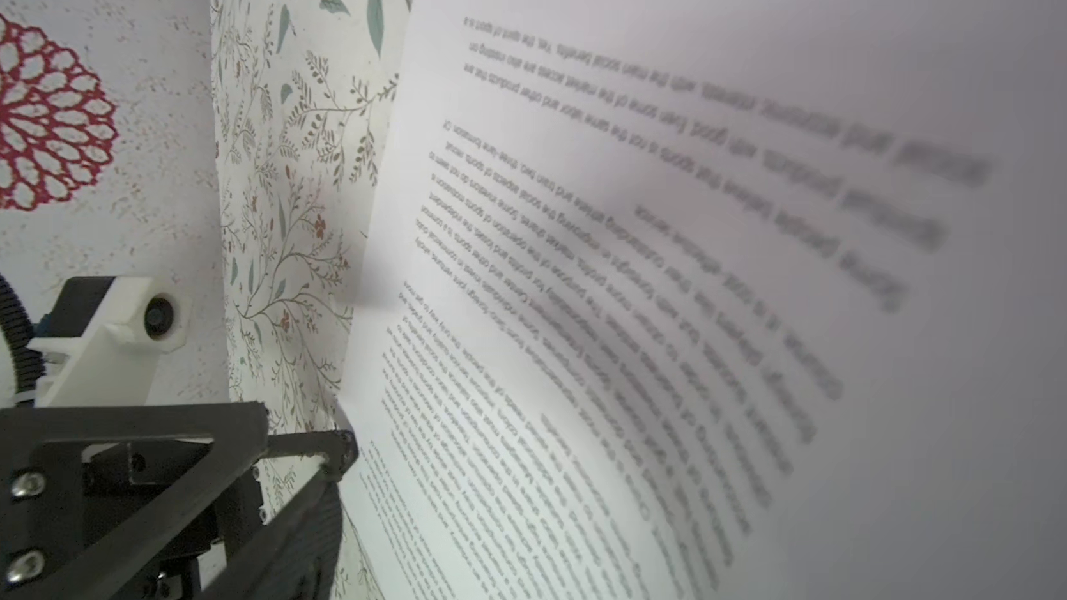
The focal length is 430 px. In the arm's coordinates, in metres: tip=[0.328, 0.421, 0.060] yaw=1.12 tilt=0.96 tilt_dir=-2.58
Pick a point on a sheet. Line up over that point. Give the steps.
Sheet: pixel (729, 383)
Where the gripper would land: (585, 460)
Error right in the picture ≈ 0.036 m
Error up in the picture ≈ 0.027 m
Picture right, in the arm's axes = (cos(yaw), sin(yaw)) = (cos(1.12), sin(1.12)) = (0.436, 0.900)
Picture up, in the arm's axes = (-sin(yaw), cos(yaw)) = (-0.900, 0.436)
Move = error right · picture right + error up · picture up = 0.036 · (0.436, 0.900) + 0.027 · (-0.900, 0.436) = (-0.009, 0.044) m
Target = tip + move = (0.328, 0.421) + (-0.009, 0.044) = (0.319, 0.465) m
Length of the move = √((-0.009)² + 0.044²) = 0.045 m
Lined up before the move (within 0.02 m)? 0.045 ≥ 0.02, so no
